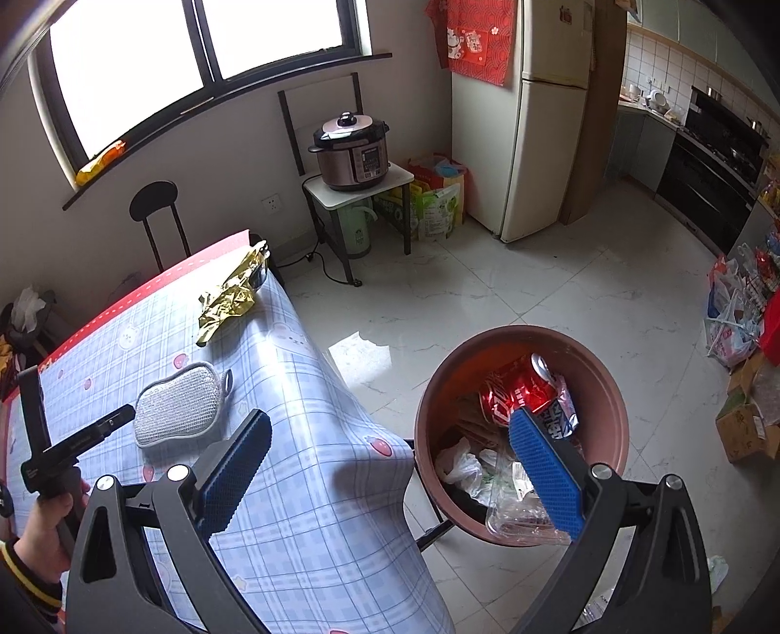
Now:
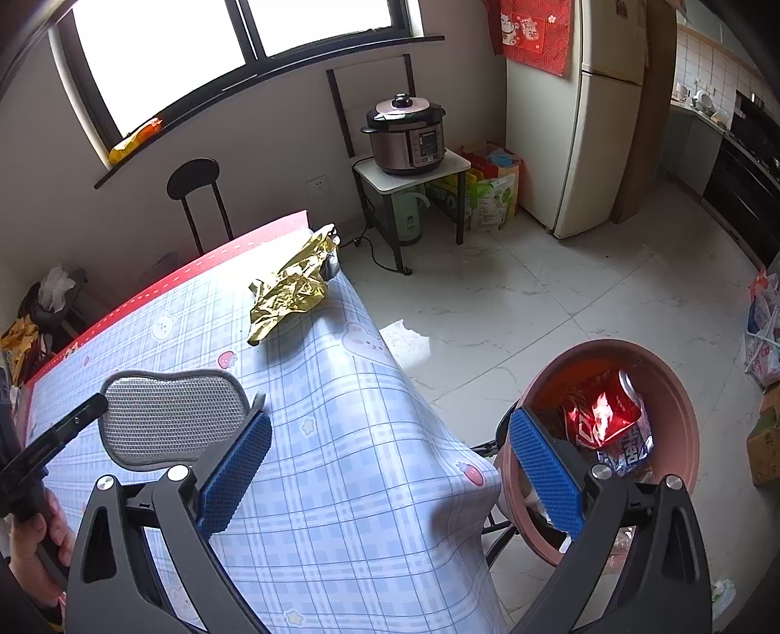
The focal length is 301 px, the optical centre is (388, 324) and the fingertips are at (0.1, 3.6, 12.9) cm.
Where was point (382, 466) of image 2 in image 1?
[294, 433]
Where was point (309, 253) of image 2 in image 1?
[245, 267]
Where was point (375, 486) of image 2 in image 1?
[289, 451]
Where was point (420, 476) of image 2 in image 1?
[324, 441]
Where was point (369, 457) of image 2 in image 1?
[284, 427]
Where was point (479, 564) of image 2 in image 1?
[400, 533]
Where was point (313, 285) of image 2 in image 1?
[245, 293]
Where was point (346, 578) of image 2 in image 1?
[275, 538]
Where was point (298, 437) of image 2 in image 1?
[235, 418]
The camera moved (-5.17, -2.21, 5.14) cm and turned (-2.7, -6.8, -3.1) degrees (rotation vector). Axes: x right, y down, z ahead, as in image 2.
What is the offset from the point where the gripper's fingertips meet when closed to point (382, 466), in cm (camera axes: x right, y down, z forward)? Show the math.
Match in image 1: (294, 433)
Lens distortion: small
Without the rotation = (294, 433) rotated by (2.7, 6.8, 3.1) degrees = (328, 410)
Shift in y = 410 - 466 = -56 px
Pixels from centre = 410 - 324 = 86 px
Depth = (focal length * move down - pixels from centre * move ahead) / shift = (301 * (-2.21) - 86 * 5.14) / (-56) = (-665.21 - 442.04) / (-56) = -1107.25 / (-56) = 19.8 cm
Right of the camera: about -0.4 cm
Down from the camera: about 10.1 cm
From the fingertips = (right, down, depth) - fingertips = (-0.4, 10.1, 19.8) - (0.1, 3.6, 12.9) = (-0.5, 6.5, 6.9) cm
Is that point where the fingertips would close? no
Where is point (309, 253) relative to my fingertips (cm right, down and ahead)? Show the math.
Match in image 1: (245, 267)
Lens distortion: too large to triangulate
Depth by eye: about 33.8 cm
Right of the camera: about -9.3 cm
Down from the camera: about -8.3 cm
From the fingertips = (right, down, depth) - fingertips = (-9.3, -8.3, 33.8) - (0.1, 3.6, 12.9) = (-9.4, -11.9, 20.9) cm
Is that point where the fingertips would close? no
